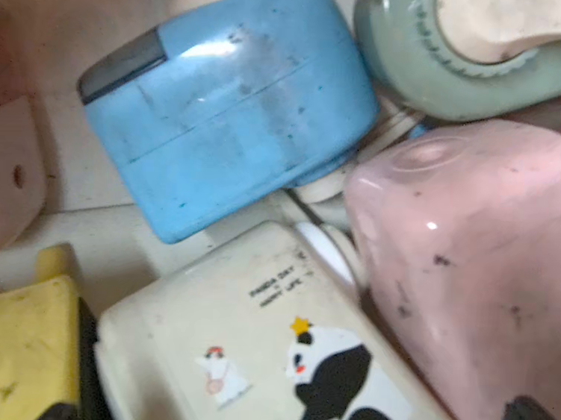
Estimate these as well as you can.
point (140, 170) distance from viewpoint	15.9 cm
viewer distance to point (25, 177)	19.5 cm
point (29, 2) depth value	19.2 cm
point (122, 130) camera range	15.6 cm
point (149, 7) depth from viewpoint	19.0 cm
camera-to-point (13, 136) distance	19.0 cm
